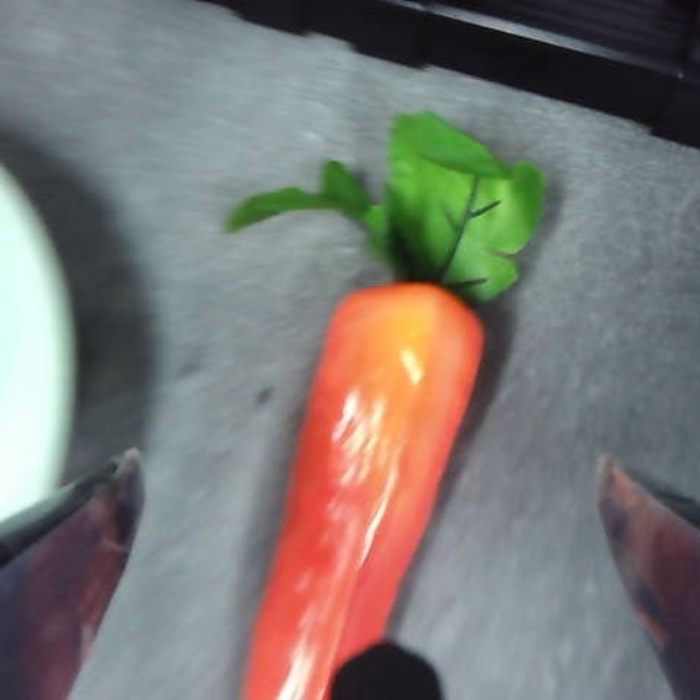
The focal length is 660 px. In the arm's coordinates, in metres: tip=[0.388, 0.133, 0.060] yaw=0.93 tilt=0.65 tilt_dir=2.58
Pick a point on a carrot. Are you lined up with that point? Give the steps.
Carrot: pixel (371, 422)
Where the gripper would land if it went straight down: (377, 481)
Offset right in the image: about -0.002 m
Offset up in the image: about 0.014 m
Image right, in the arm's axes = (cos(yaw), sin(yaw)) = (cos(0.93), sin(0.93)) = (0.598, 0.802)
Image up, in the arm's axes = (-sin(yaw), cos(yaw)) = (-0.802, 0.598)
Move = offset right * image right + offset up * image up = -0.002 * (0.598, 0.802) + 0.014 * (-0.802, 0.598) = (-0.012, 0.007) m
New position = tip + move = (0.388, 0.133) + (-0.012, 0.007) = (0.376, 0.140) m
Length of the move = sqrt((-0.012)^2 + 0.007^2) = 0.014 m
Lined up (within 0.02 m)? 0.014 < 0.02, so yes
